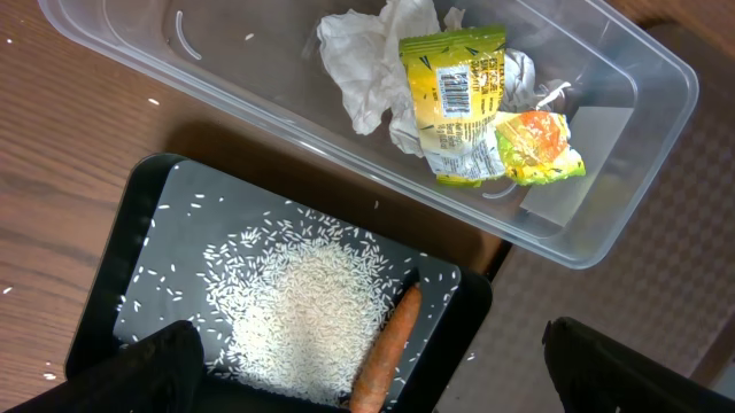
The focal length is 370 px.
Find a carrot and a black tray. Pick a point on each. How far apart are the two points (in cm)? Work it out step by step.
Carrot: at (376, 376), depth ≈ 31.1 cm
Black tray: at (169, 177), depth ≈ 26.6 cm
Difference across the image ≈ 22.1 cm
Depth difference = 31.1 − 26.6 = 4.5 cm
Straight-line distance = √(difference across the image² + depth difference²) = √(22.1² + 4.5²) = 22.6 cm
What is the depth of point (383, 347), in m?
0.31
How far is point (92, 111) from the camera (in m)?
0.25
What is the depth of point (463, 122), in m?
0.23
